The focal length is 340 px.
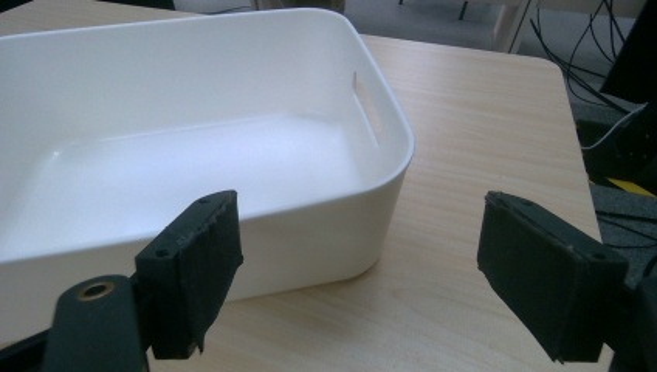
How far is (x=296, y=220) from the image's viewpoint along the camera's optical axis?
0.149m

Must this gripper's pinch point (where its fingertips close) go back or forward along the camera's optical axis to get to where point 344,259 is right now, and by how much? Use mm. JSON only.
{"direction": "forward", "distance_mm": 75}

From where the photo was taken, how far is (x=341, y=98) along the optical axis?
0.978 feet

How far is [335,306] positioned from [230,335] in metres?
0.063

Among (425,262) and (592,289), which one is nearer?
(592,289)

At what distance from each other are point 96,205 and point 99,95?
10.1 cm

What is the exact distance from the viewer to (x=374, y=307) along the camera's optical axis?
20.1 cm

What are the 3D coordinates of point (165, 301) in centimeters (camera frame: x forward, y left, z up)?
(6.6, 3.2, -2.3)

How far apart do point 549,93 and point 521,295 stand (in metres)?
0.339

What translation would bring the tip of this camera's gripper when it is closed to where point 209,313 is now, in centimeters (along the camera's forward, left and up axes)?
(-3.6, 3.6, -2.3)

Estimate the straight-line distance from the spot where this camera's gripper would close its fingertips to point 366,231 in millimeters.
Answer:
61

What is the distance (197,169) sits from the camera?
27.9 centimetres

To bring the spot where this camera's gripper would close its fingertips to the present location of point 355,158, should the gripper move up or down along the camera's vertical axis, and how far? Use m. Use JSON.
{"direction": "up", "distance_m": 0.029}

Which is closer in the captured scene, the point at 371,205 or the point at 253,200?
the point at 371,205

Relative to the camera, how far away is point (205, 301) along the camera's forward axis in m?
0.075

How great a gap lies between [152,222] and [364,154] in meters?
0.165

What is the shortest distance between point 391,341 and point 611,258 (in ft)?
0.479

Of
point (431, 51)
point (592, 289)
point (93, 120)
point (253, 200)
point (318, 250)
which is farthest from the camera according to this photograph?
point (431, 51)

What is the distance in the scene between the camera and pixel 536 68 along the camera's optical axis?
1.215 feet

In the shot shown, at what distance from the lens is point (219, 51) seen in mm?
290

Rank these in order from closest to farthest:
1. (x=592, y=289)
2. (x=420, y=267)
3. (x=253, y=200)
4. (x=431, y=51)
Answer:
(x=592, y=289), (x=420, y=267), (x=253, y=200), (x=431, y=51)

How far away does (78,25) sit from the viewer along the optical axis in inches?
19.46

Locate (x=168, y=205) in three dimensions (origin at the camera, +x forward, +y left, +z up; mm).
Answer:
(256, 122, -15)

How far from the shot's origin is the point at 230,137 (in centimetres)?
30.5

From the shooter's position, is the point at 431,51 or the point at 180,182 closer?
the point at 180,182

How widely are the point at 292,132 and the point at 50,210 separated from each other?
198mm

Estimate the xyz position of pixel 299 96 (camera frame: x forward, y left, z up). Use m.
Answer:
(0.318, 0.027, 0.084)
